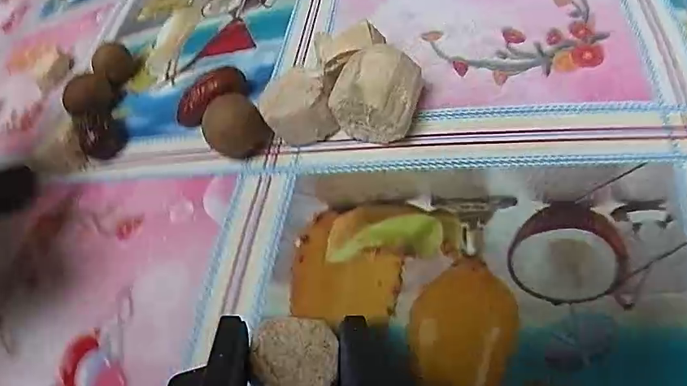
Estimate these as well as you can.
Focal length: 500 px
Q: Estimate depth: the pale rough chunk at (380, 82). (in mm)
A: 146 mm
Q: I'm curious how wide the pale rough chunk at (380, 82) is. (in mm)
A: 26 mm
